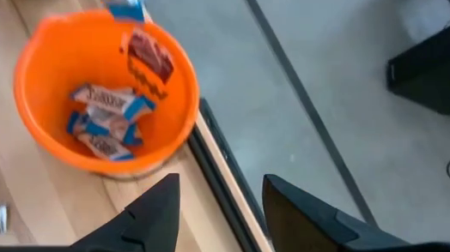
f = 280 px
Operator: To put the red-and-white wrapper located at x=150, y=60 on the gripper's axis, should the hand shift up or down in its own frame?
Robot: It's up in the gripper's frame.
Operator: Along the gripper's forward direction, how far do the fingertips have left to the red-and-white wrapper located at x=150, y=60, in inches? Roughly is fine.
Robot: About 10 inches, forward only.
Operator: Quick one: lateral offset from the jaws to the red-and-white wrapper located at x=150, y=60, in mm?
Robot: Roughly 72 millimeters left.
